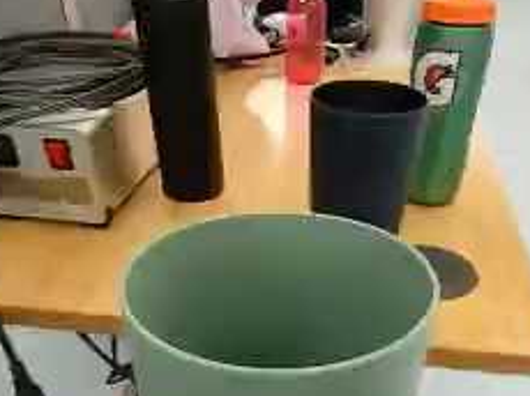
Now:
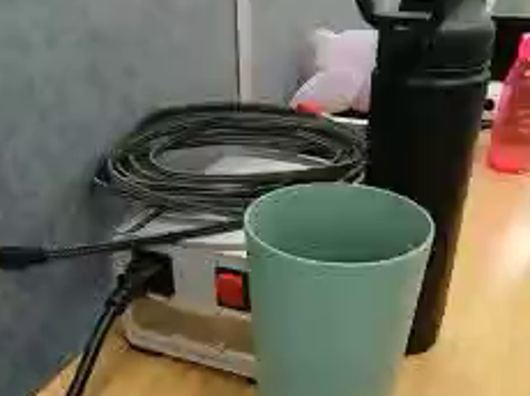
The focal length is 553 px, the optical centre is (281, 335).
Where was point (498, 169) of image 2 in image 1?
[297, 82]
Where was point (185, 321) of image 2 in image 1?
[33, 186]
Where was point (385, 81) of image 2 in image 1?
[138, 4]
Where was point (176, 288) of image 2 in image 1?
[20, 160]
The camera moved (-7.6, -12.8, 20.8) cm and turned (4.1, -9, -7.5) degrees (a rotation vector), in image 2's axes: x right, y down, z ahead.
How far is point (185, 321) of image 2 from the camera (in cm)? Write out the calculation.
Match in image 1: (33, 186)
Lens distortion: small
Corrected for the turn = (33, 186) rotated by (-4.1, 9, 7.5) degrees = (151, 211)
Disparity in y = 211 - 321 = -110 px
Pixels from centre = 211 - 335 = -124 px
Depth = (focal length * move down - pixels from centre * move ahead) / disparity = (553 * (-12.8) - (-124) * 20.8) / (-110) = (-7078.4 - (-2579.2)) / (-110) = -4499.2 / (-110) = 40.9 cm
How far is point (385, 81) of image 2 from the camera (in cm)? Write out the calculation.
Match in image 1: (138, 4)
Lens distortion: small
Corrected for the turn = (138, 4) rotated by (-4.1, 9, 7.5) degrees = (270, 53)
Disparity in x = 270 - 385 = -115 px
Pixels from centre = 270 - 281 = -11 px
Depth = (focal length * move right - pixels from centre * move ahead) / disparity = (553 * (-7.6) - (-11) * 20.8) / (-115) = (-4202.8 - (-228.8)) / (-115) = -3974 / (-115) = 34.6 cm
